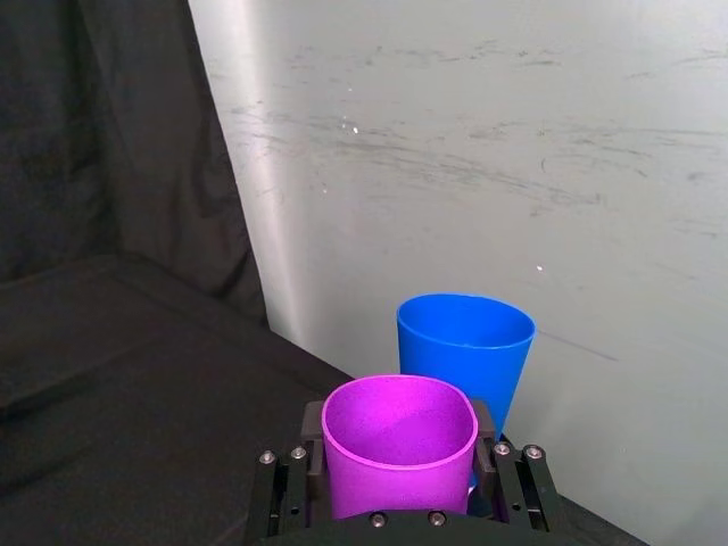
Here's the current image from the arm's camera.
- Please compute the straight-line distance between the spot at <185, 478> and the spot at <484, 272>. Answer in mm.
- 445 millimeters
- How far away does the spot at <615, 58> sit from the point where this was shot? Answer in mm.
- 428 millimeters
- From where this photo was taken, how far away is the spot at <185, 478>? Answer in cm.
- 34.7 centimeters
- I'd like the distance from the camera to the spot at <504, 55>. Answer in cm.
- 50.1 centimeters
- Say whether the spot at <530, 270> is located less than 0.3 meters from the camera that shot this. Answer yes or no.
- no
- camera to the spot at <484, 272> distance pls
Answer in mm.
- 626 millimeters
